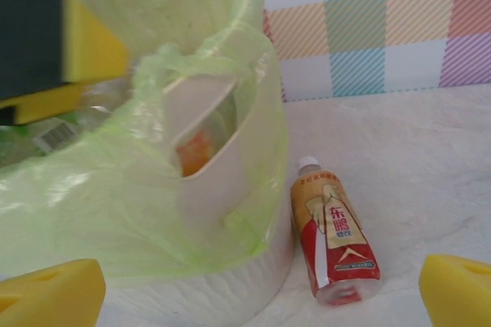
[request] In a 180-degree rotated copy of this photo, is the gripper to the right of the red-and-gold-labelled plastic bottle near (336, 237)?
[reply] yes
[request] If the red-and-gold-labelled plastic bottle near (336, 237) were removed, would the number of items to the right of the gripper, from the camera's view, go down?
[reply] yes
